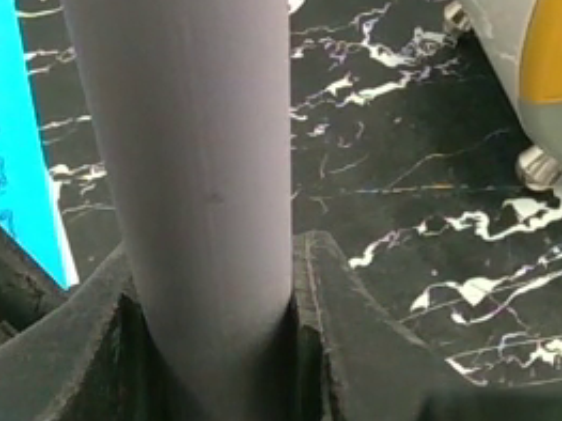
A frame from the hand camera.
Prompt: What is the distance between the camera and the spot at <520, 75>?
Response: 42.1cm.

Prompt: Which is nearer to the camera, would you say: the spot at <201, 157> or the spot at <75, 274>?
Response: The spot at <201, 157>.

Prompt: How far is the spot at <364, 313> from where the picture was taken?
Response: 10.6cm.

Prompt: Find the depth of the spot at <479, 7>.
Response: 46.0cm.

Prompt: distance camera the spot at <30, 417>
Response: 7.4cm.

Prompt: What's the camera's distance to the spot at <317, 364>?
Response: 9.7cm.

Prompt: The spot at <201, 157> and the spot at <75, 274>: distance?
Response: 42.3cm.

